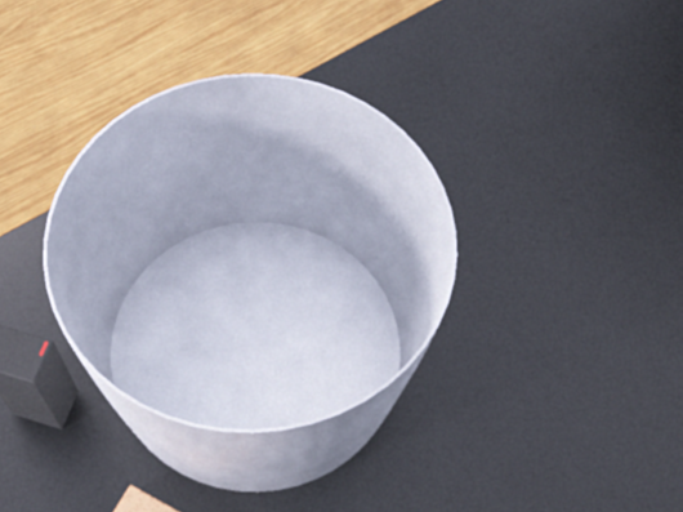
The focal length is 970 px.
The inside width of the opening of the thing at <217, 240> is 18.4cm.
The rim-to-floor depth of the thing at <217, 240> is 12.2cm.
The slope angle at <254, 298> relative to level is 0 deg.
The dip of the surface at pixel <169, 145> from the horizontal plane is 85 deg.
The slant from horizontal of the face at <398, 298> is 84 deg.
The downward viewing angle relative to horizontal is 60 deg.
